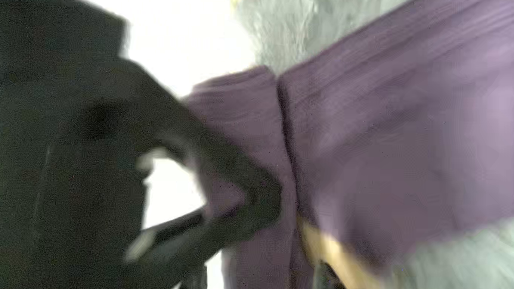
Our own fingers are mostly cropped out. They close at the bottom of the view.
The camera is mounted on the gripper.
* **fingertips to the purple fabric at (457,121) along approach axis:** 32 mm
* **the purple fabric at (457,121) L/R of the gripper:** right
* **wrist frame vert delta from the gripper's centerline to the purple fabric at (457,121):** up by 46 mm
